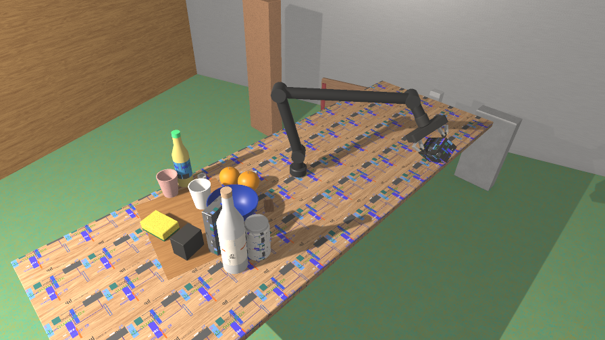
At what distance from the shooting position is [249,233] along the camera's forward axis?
1.100m

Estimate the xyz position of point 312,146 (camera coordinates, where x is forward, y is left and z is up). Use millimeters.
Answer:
(1693, -47, 109)

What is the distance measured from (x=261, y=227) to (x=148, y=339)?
0.407 m

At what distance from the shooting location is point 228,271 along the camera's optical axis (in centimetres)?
112.7

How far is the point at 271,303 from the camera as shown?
105.4 cm

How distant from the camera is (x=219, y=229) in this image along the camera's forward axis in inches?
40.26

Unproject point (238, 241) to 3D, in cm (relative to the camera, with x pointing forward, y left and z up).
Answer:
(105.2, 18.2, -20.3)

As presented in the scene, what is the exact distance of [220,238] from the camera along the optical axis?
3.442ft

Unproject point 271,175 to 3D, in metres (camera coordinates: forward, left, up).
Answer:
(1.514, 0.124, -0.023)

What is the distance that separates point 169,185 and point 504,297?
1929mm

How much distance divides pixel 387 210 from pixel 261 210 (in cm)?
45.9

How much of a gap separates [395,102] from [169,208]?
2.968 feet

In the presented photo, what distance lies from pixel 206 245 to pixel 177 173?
341 mm

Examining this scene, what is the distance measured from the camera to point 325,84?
2415 millimetres

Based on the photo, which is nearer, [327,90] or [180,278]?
[180,278]

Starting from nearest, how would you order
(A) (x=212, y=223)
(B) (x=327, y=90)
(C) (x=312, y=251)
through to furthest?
1. (A) (x=212, y=223)
2. (C) (x=312, y=251)
3. (B) (x=327, y=90)

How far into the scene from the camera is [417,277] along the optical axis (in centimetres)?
222.0

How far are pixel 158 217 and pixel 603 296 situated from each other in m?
2.453

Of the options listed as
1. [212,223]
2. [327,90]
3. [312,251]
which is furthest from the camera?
[327,90]

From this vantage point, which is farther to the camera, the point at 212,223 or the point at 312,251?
the point at 312,251

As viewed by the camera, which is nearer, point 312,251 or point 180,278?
point 180,278

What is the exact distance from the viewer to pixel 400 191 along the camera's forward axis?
145.3cm

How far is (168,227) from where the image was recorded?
122.7cm
